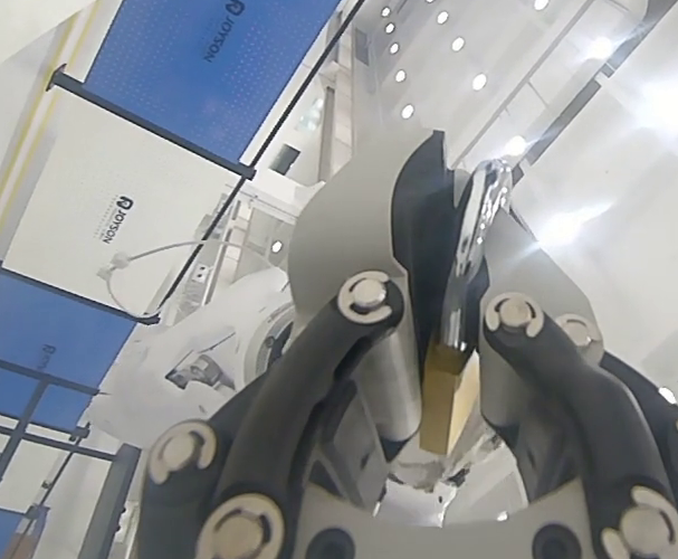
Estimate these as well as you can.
### Along the viewing direction, how far away is the lock at [449, 396]? Answer in m. Leave out the unit.
0.12

### How long would a straight line from the point at [258, 43] to the lock at [449, 396] be? Answer in m. Leave out the unit.
3.12

### Seen from the camera, which is farther off, the point at [473, 212] or the point at [509, 3]?
point at [509, 3]

